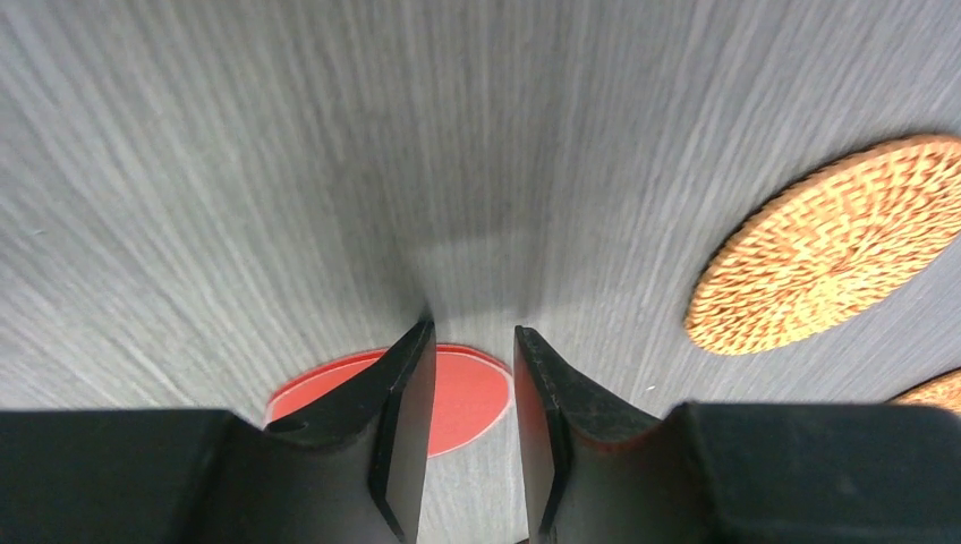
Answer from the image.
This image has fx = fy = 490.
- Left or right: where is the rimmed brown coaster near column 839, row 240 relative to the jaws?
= right
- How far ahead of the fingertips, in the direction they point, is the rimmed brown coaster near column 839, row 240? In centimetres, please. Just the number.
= 2.5
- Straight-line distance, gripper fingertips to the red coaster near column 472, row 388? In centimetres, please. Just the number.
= 3.4
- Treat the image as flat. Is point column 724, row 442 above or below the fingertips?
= below
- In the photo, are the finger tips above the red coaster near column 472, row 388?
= yes
